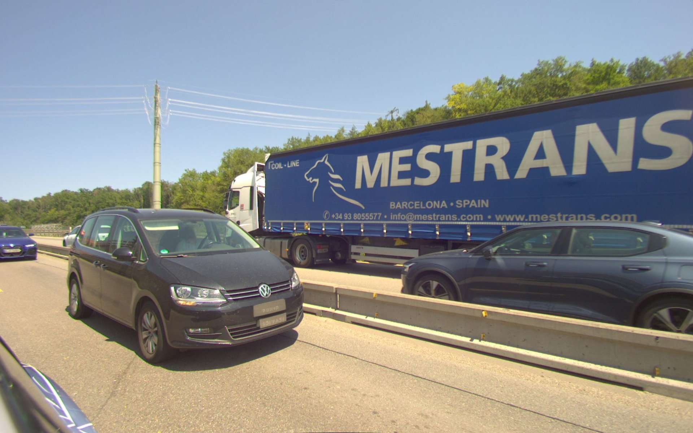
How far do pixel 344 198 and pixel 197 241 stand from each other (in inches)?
211

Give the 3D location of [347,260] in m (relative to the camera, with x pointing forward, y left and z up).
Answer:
(11.13, -0.19, -1.35)

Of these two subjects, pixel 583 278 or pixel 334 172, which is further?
pixel 334 172

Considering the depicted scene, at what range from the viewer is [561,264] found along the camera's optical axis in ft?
14.3

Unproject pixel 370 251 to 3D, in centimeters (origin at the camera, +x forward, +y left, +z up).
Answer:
(1160, -94, -113)

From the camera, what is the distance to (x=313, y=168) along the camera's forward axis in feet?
38.8

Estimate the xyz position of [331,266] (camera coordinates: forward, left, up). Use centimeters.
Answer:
(1117, 31, -154)

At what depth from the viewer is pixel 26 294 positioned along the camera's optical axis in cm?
781

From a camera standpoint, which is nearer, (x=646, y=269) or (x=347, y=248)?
(x=646, y=269)

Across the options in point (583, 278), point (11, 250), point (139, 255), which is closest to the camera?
point (583, 278)

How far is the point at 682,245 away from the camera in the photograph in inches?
181

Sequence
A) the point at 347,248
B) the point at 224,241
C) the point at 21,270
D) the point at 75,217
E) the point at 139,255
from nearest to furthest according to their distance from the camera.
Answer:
the point at 139,255, the point at 224,241, the point at 75,217, the point at 347,248, the point at 21,270

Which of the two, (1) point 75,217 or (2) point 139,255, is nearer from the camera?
(2) point 139,255

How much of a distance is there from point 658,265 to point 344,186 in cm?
794

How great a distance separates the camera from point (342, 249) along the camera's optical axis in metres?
11.0

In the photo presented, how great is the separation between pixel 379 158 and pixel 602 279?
22.1 ft

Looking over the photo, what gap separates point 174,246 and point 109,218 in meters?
1.08

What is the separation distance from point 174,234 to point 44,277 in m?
7.42

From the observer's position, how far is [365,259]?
11429 mm

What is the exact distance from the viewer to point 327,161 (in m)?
11.4

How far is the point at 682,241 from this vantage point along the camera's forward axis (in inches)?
154

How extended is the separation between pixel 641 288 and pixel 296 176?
10.0 m

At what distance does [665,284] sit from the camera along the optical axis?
368 centimetres
